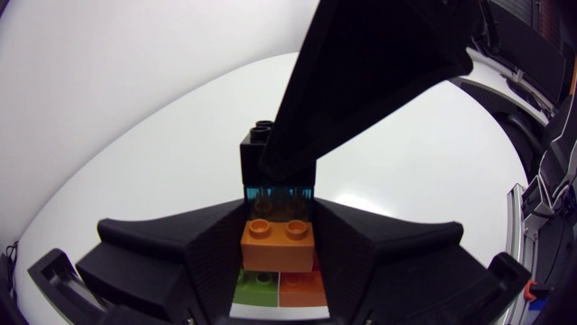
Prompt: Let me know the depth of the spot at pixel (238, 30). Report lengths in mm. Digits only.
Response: 635

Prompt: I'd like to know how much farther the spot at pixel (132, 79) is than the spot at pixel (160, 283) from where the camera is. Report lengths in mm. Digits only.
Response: 411

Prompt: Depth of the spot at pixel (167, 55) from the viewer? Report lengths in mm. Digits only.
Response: 491

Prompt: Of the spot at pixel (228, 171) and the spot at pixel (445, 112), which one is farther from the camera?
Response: spot at pixel (445, 112)

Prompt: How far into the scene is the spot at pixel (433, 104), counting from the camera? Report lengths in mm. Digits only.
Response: 433

